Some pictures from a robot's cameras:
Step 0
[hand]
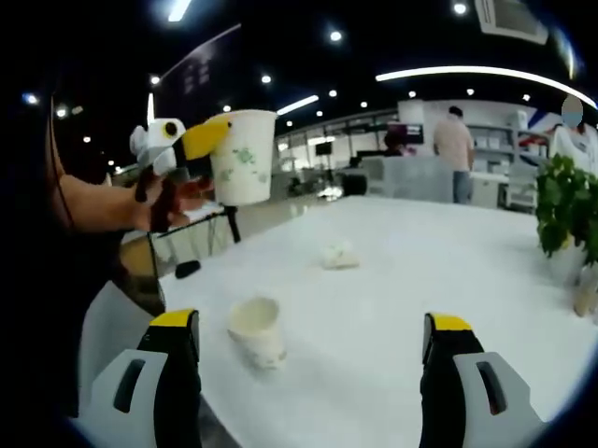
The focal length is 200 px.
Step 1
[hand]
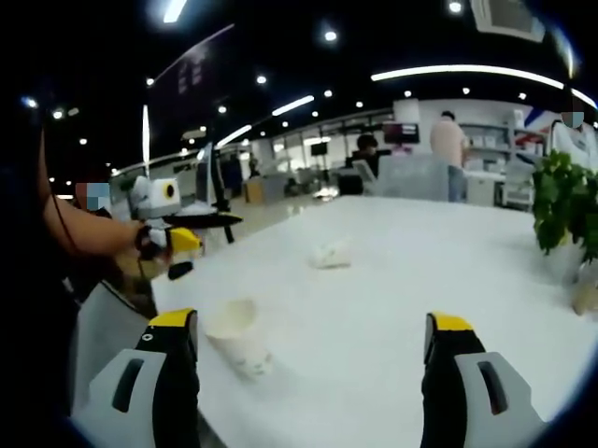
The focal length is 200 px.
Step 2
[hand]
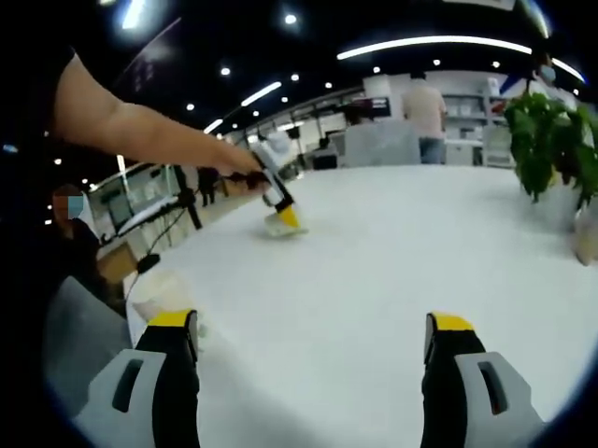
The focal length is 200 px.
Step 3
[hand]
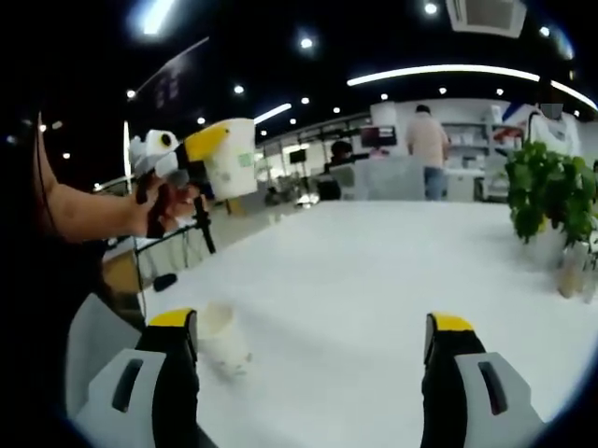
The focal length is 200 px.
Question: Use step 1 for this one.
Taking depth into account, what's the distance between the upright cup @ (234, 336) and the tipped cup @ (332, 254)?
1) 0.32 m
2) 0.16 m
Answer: 1

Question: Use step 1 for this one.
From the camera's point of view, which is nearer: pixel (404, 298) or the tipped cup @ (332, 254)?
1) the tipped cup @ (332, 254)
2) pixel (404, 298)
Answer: 2

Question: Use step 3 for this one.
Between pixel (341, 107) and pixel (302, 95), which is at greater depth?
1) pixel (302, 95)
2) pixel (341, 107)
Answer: 2

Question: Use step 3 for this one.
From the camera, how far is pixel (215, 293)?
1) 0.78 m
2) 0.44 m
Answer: 2

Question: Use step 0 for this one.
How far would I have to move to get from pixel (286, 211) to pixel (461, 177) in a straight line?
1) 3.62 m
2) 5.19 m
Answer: 1

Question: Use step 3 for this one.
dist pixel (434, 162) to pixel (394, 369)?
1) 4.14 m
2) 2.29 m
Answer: 2

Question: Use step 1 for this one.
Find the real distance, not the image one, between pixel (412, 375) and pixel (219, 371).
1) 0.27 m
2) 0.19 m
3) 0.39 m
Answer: 1

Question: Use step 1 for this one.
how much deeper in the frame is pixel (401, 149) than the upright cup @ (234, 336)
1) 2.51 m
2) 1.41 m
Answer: 1

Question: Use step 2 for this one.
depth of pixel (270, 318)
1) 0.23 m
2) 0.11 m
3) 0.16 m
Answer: 1

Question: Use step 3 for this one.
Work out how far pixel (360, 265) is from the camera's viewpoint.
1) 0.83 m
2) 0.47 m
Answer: 2

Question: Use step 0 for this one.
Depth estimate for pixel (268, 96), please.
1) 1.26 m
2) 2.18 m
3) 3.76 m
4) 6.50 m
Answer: 3

